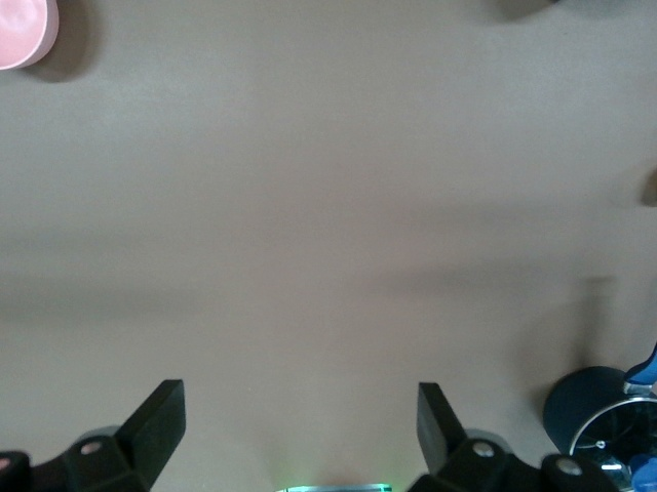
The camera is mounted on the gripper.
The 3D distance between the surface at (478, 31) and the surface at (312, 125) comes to 22.6 cm.
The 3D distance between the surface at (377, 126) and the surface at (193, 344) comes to 40.1 cm.
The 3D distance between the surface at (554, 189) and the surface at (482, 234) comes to 10.9 cm.
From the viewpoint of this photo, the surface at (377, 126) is 49.7 cm away.
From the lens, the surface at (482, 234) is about 53.8 cm away.
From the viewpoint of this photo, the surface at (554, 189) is 52.2 cm away.
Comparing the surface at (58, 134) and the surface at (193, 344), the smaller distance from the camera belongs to the surface at (58, 134).
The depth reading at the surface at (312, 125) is 49.5 cm.
